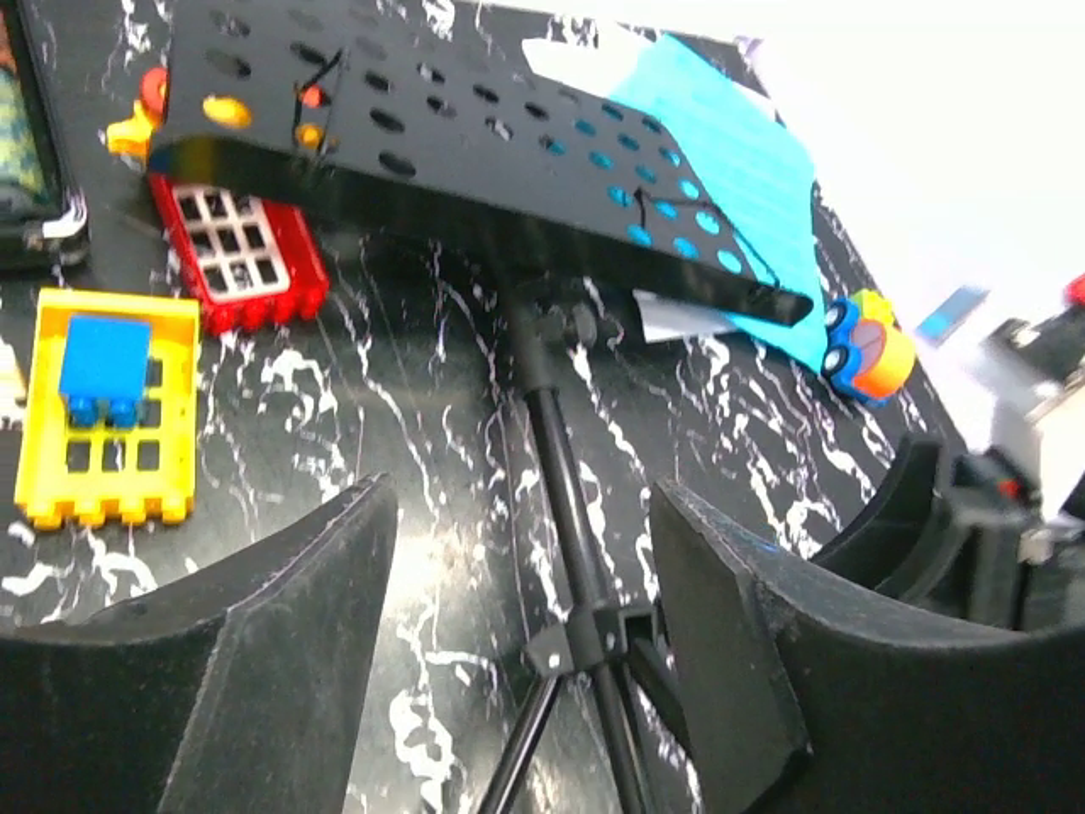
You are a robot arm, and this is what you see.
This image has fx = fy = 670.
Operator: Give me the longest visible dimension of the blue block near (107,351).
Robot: 48 millimeters.
